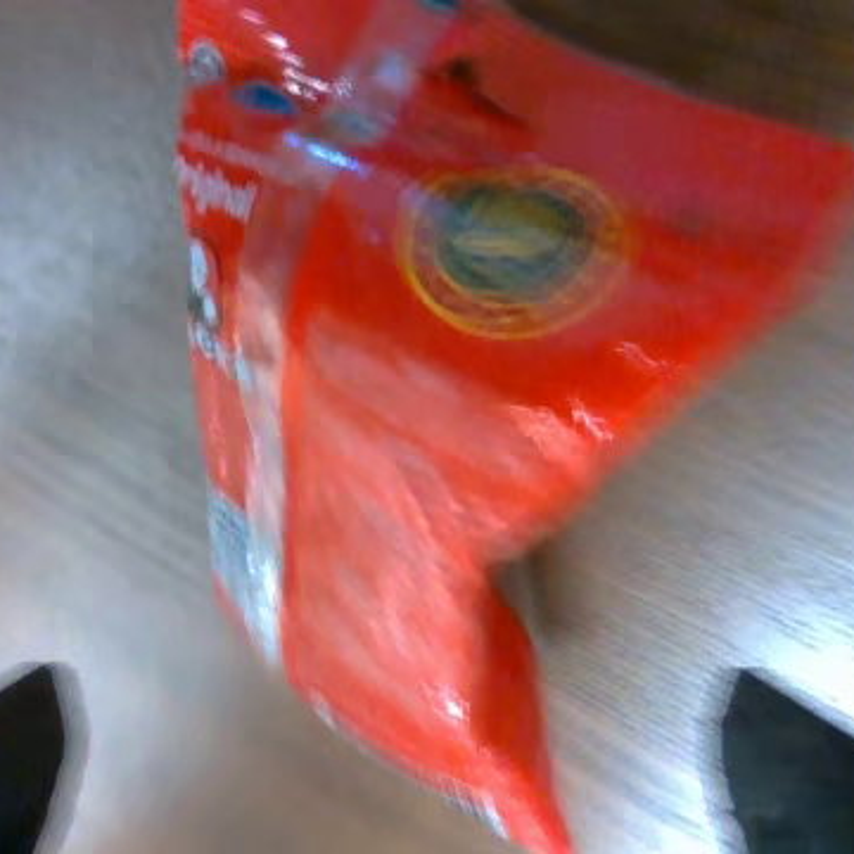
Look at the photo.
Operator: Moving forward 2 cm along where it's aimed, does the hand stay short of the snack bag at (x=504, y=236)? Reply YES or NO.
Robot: YES
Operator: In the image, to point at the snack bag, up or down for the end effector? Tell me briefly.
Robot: Should be up.
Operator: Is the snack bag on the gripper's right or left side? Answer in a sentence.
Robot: That's right.
